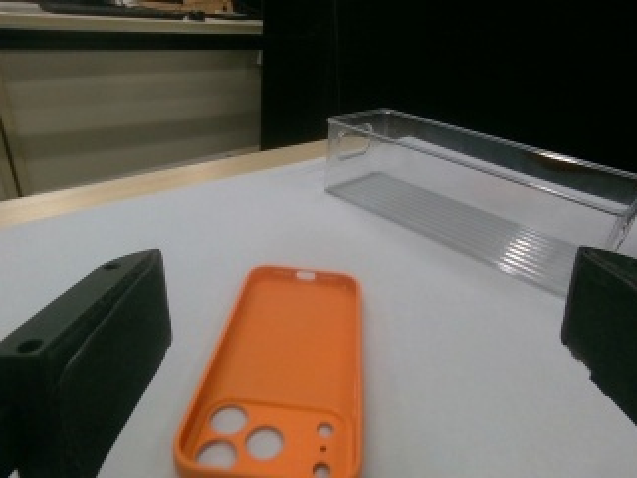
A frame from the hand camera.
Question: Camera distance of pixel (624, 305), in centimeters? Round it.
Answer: About 8 cm from the camera.

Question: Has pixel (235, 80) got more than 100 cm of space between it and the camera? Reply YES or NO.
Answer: YES.

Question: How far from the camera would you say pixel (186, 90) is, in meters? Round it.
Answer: About 1.61 m.

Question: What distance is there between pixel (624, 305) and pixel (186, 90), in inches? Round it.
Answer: Roughly 68 in.

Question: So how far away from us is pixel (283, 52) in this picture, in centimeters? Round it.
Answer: I'd estimate 138 cm.

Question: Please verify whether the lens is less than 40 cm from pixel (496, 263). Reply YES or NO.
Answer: YES.

